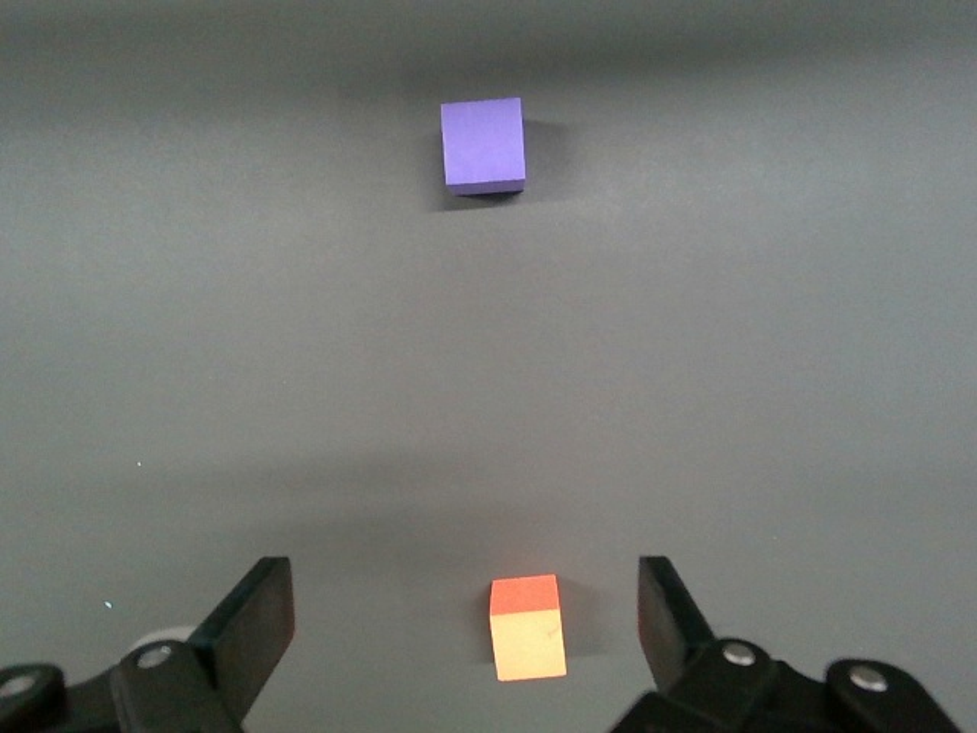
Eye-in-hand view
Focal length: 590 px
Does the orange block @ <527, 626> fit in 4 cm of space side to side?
No.
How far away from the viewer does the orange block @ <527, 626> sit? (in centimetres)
50.4 cm.
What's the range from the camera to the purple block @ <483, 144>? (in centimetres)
44.3 cm.
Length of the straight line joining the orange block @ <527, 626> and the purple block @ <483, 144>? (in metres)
0.396 m.
